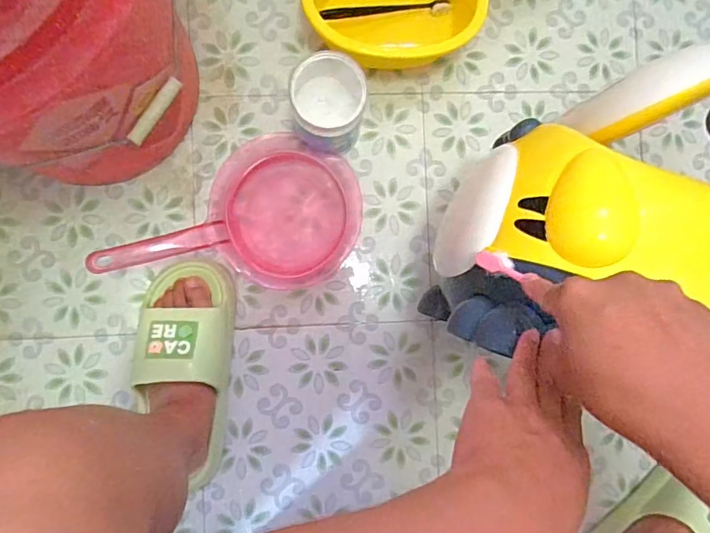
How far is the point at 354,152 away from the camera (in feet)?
2.141

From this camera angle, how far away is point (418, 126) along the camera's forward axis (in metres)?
0.653

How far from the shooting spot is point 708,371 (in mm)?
211

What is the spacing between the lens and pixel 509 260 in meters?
0.375

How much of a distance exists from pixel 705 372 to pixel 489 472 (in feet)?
0.332

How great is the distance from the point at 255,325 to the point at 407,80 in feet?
1.239

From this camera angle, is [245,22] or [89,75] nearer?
[89,75]

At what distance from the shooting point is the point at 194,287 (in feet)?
1.944

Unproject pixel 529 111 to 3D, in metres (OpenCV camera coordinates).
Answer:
(0.237, -0.211, 0.672)

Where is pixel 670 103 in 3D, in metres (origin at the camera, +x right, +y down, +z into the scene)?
(0.246, -0.128, 0.386)

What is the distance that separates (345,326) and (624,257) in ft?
1.179

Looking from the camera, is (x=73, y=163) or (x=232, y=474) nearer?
(x=73, y=163)

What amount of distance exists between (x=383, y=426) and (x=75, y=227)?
46.3 centimetres

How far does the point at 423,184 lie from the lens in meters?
0.653

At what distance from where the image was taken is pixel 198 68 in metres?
0.636

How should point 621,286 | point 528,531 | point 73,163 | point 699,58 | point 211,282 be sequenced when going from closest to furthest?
1. point 528,531
2. point 621,286
3. point 699,58
4. point 73,163
5. point 211,282

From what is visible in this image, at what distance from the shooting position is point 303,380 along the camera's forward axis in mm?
631

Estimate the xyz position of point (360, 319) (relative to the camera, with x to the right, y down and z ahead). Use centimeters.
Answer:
(0.8, 6.8, 64.1)

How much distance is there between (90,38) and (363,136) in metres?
0.371

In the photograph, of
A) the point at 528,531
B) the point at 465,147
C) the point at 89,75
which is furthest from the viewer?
the point at 465,147

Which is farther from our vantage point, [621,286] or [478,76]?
[478,76]

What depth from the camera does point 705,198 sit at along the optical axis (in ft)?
1.178

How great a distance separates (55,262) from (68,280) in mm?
28
